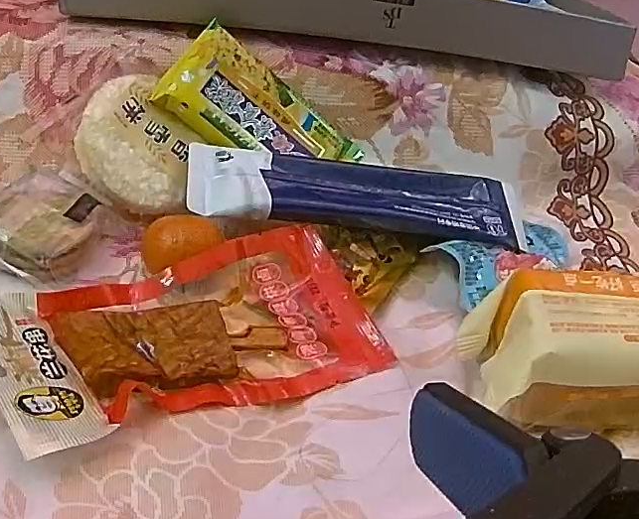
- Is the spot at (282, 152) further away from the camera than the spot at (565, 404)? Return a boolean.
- true
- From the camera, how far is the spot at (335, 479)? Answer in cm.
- Roughly 25.2 centimetres.
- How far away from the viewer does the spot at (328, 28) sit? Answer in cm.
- Around 38.3 centimetres.
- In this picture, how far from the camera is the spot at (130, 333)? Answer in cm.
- Approximately 27.1 centimetres.
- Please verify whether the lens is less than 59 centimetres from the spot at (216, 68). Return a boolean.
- true
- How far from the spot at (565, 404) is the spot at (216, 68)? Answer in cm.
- Just about 22.1 centimetres.
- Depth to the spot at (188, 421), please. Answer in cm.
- About 26.0 centimetres.
